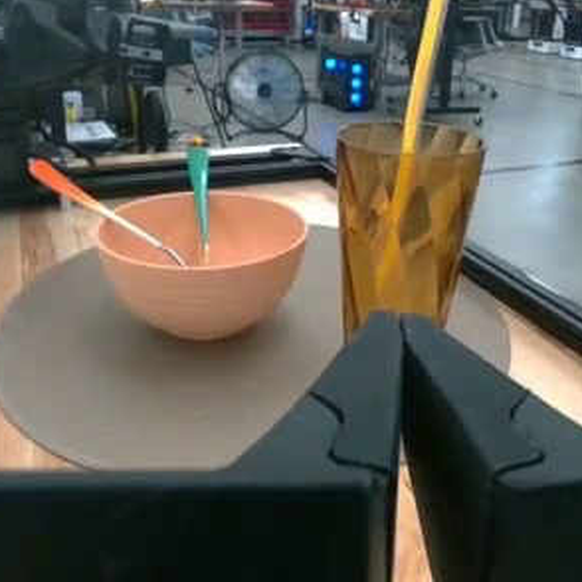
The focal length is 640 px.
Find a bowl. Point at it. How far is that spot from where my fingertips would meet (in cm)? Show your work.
Where the fingertips would meet: pixel (397, 338), depth ≈ 10.9 cm
Bowl: pixel (206, 301), depth ≈ 41.1 cm
Ahead = object depth − fingertip depth = 41.1 − 10.9 = 30.2 cm
Right of the fingertips ≈ -9.3 cm
Down from the fingertips ≈ 2.8 cm
Distance = √(ahead² + right² + down²) = √(30.2² + (-9.3)² + 2.8²) = 31.7 cm
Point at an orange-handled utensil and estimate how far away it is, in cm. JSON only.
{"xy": [48, 173], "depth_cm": 42.8}
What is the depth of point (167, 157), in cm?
76.7
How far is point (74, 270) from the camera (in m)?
0.54
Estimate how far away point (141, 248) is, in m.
0.50
